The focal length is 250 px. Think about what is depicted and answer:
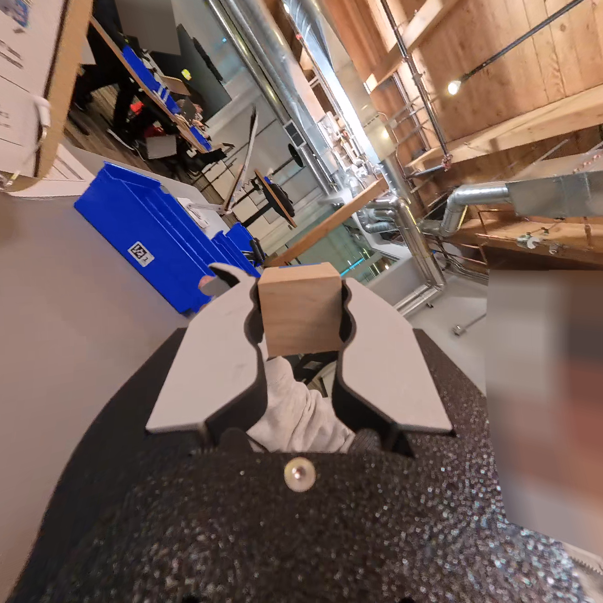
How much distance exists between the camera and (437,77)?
2.855 meters

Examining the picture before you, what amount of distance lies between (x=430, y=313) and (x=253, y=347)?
14.229 feet

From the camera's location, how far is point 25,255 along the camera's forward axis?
31.6 centimetres

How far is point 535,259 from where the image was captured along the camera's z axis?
2888 mm

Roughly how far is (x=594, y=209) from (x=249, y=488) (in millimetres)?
2474

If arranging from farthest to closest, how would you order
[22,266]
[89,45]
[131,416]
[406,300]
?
[406,300], [89,45], [22,266], [131,416]

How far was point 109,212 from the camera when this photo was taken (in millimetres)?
455

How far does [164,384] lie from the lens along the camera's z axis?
2.79 inches

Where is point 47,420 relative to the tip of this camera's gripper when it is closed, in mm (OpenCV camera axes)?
(-231, 119, 88)

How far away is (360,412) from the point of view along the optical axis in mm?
68

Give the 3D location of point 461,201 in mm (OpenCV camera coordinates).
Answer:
(1667, -1041, 2641)

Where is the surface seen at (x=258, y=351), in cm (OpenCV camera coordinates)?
(-1.4, 1.6, 8.2)

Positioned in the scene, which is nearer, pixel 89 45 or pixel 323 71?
pixel 89 45

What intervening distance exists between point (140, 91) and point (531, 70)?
3.695 meters

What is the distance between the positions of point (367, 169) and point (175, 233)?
3988 millimetres

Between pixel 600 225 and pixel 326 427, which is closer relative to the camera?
pixel 326 427

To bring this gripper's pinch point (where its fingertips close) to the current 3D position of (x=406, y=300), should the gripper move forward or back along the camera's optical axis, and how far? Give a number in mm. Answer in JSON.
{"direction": "forward", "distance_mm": 4072}

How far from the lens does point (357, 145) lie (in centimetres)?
378.1

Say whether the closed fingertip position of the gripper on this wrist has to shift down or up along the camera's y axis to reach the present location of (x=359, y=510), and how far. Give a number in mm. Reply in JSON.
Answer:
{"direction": "down", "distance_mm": 47}

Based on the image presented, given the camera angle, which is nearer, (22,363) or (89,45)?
(22,363)

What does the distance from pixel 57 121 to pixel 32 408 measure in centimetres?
28.5

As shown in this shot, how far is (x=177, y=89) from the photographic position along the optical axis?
2839mm

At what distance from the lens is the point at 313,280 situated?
116 mm

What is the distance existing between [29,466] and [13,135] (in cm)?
28.5

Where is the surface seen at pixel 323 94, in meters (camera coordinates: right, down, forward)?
(0.418, -3.913, 4.773)

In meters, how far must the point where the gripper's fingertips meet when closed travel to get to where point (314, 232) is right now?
4.126

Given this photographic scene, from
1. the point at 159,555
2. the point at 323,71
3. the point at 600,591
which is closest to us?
the point at 159,555
